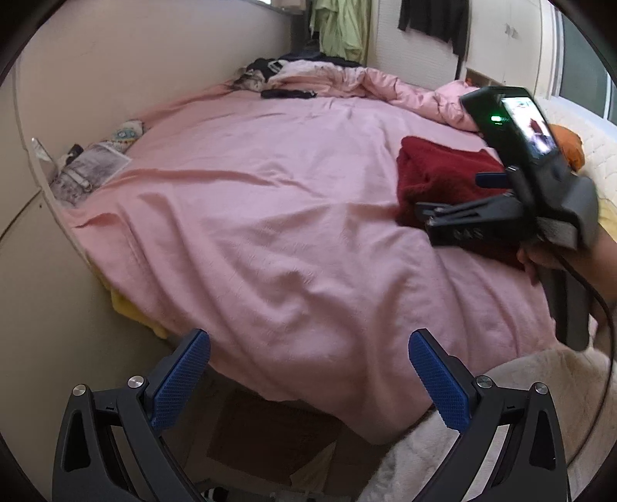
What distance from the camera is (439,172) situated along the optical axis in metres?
0.203

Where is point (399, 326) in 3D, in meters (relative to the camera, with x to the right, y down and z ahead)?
(0.069, 0.048, 0.166)

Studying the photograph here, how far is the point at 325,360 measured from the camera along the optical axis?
16.0 centimetres

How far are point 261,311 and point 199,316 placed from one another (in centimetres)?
5.0

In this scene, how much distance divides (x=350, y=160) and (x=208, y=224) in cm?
24.4

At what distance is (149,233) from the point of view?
0.688ft

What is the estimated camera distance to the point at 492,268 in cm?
19.1

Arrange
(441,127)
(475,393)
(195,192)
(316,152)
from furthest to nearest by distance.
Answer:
(441,127) > (316,152) > (195,192) > (475,393)

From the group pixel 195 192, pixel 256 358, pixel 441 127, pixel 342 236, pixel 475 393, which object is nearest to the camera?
pixel 475 393

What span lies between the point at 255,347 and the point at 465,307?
6.75 inches

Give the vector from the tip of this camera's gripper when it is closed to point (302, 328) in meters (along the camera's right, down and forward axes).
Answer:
(-0.004, 0.013, 0.038)

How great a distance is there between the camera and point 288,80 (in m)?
0.788

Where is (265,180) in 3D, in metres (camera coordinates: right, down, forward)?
(-0.056, -0.107, 0.293)

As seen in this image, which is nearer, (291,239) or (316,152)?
(291,239)

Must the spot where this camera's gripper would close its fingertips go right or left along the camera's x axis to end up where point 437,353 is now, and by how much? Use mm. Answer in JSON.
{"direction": "right", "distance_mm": 54}

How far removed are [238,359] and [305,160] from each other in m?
0.295

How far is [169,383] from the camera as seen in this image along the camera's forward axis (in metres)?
0.067

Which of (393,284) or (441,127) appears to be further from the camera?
(441,127)

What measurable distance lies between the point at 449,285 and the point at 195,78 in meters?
1.020

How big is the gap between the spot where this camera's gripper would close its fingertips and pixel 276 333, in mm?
44

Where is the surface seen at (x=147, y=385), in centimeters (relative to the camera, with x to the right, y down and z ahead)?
(-5.7, 4.4, 6.2)

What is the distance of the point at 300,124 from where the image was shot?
49.6 centimetres

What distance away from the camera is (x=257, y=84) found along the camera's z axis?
806 millimetres

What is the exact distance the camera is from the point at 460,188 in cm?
19.4

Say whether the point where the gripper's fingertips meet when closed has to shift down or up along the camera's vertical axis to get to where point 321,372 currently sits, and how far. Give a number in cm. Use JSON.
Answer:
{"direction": "down", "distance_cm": 4.5}

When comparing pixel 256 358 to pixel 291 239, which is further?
pixel 291 239

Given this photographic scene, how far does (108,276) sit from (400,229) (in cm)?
29.9
